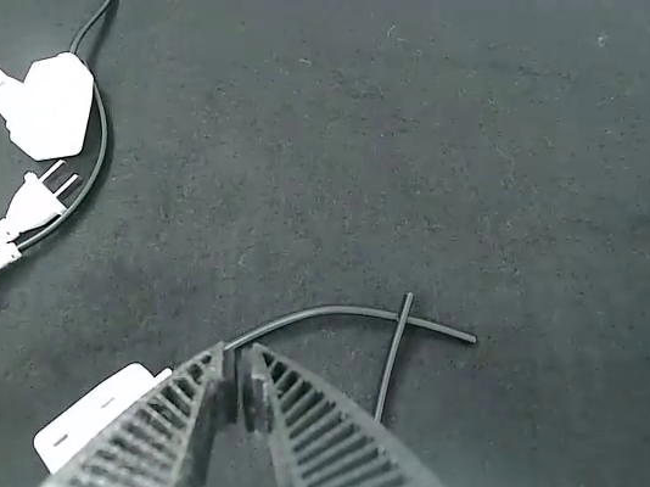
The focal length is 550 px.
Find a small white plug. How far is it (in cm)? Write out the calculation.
Location: (35, 206)
Endpoints: (19, 187), (41, 225)
Size in the image = sqrt((41 - 19)^2 + (225 - 187)^2) = 44 px
True size: about 2.1 cm
Depth = focal length * true size / size in the image = 550 * 2.1 / 44 = 26.2 cm
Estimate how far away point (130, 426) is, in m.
0.102
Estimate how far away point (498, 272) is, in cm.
23.0
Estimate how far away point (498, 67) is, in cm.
26.7
